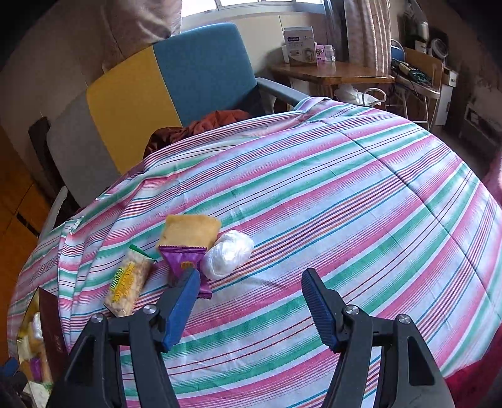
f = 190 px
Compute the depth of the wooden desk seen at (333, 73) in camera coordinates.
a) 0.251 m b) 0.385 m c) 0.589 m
c
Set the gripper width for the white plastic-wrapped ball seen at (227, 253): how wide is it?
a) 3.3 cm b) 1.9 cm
a
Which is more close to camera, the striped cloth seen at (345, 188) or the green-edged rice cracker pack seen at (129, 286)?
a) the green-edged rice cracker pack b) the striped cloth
a
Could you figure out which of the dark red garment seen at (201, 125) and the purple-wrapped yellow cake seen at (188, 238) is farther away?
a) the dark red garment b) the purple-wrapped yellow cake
a
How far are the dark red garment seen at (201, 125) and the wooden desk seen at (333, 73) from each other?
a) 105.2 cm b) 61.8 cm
b
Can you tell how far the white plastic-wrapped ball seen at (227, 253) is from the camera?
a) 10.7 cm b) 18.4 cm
b
